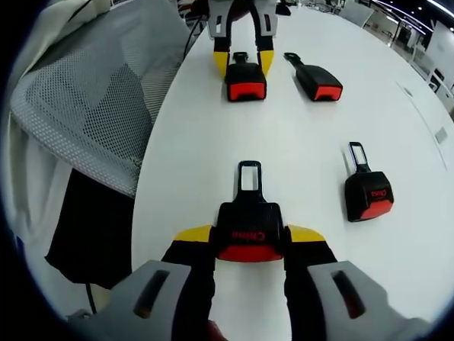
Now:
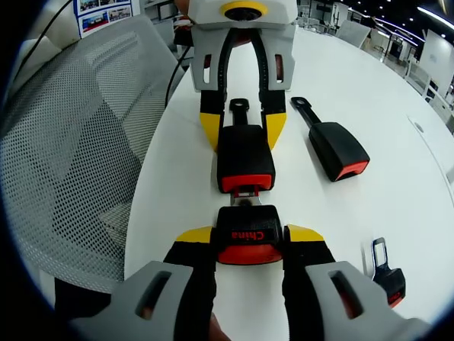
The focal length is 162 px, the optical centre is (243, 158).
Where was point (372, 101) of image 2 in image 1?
[361, 64]
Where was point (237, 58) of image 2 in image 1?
[241, 28]
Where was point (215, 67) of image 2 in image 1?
[224, 23]
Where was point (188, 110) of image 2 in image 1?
[202, 61]
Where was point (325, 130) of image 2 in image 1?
[306, 68]
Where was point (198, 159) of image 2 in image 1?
[211, 86]
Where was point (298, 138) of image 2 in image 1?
[287, 76]
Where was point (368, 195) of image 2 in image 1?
[346, 117]
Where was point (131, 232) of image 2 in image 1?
[154, 134]
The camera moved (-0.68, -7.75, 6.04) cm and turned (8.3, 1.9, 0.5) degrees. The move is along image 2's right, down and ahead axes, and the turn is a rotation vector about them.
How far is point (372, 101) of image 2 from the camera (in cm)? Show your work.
In image 1: (361, 64)
Lens distortion: too large to triangulate
Depth by eye ≈ 30.0 cm
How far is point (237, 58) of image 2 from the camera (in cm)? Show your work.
In image 1: (241, 28)
Lens distortion: too large to triangulate
Depth by eye ≈ 40.3 cm
